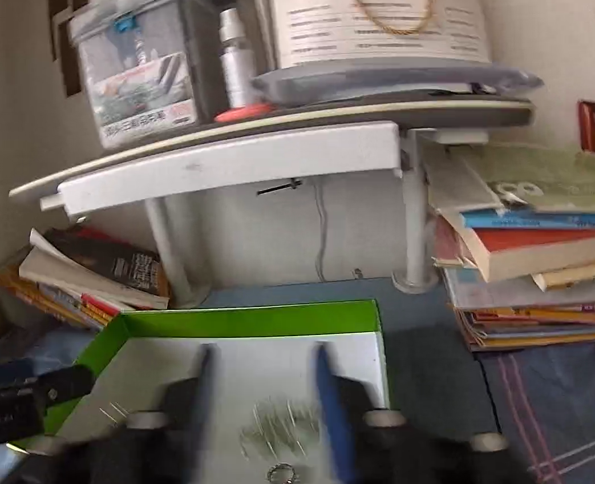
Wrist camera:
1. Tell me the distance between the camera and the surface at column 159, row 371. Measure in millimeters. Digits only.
329
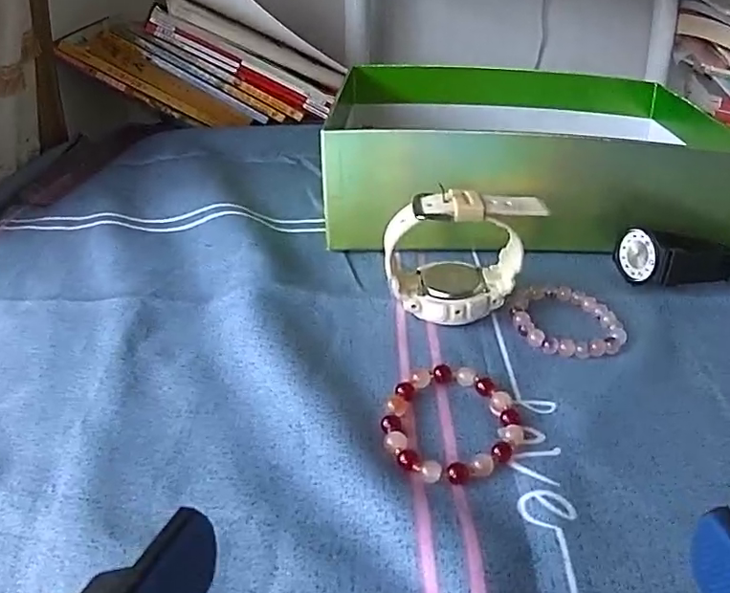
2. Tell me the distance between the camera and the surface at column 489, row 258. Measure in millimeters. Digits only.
331
